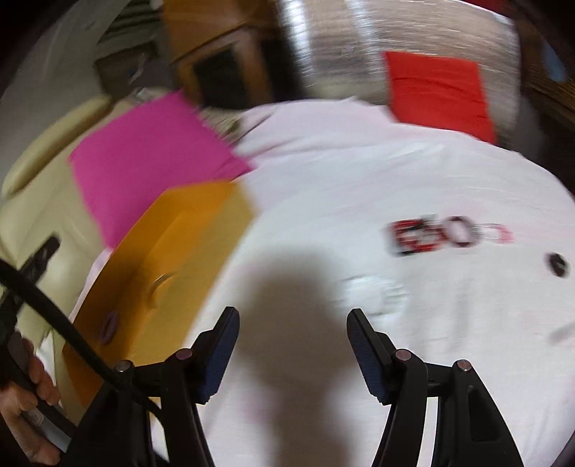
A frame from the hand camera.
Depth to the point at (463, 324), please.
Approximately 154 millimetres
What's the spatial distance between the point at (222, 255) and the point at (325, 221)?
Approximately 139 millimetres
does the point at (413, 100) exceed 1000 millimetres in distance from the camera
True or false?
False
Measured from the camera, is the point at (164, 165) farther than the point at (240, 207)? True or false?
True
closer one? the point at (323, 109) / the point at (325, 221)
The point at (325, 221)
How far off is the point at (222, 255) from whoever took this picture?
Approximately 264 millimetres
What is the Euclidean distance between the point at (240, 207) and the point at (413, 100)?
Approximately 687 millimetres
